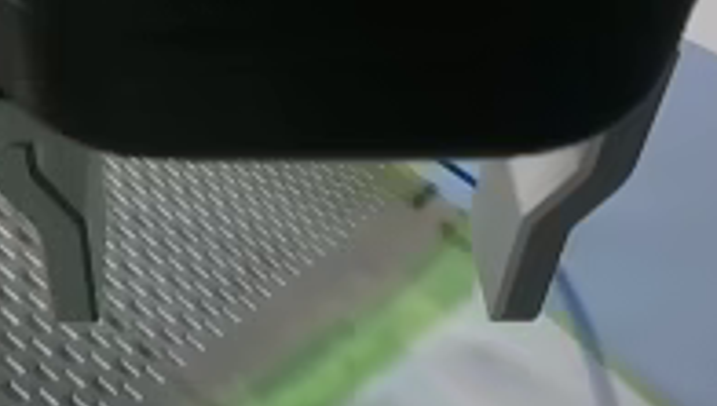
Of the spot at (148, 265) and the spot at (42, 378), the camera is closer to the spot at (42, 378).
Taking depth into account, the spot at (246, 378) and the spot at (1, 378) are 13.7 cm apart.
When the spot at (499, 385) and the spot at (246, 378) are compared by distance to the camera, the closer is the spot at (246, 378).
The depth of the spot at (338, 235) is 70.3 cm.
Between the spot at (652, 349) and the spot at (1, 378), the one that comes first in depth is the spot at (1, 378).
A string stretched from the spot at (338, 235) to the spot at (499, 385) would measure 13.4 cm.
